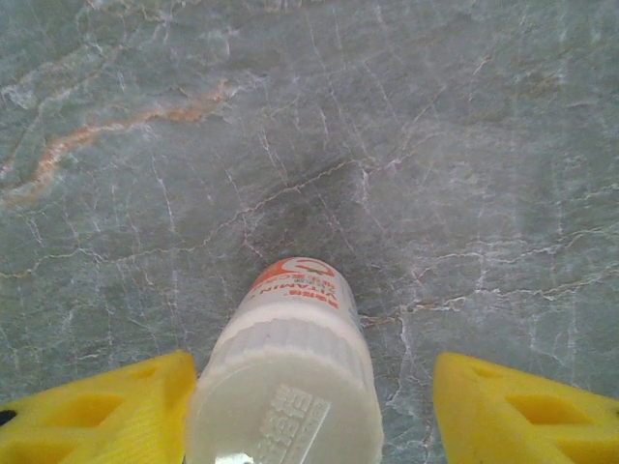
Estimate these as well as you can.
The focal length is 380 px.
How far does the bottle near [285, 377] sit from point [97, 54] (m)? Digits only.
0.144
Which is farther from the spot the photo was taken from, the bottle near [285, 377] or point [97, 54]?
point [97, 54]
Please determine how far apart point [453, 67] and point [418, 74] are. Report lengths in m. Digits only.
0.014
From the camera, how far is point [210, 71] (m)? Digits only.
0.146
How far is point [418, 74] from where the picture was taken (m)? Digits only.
0.145
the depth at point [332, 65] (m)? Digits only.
0.145
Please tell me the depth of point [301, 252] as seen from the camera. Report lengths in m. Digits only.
0.154
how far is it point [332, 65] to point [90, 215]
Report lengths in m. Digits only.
0.114
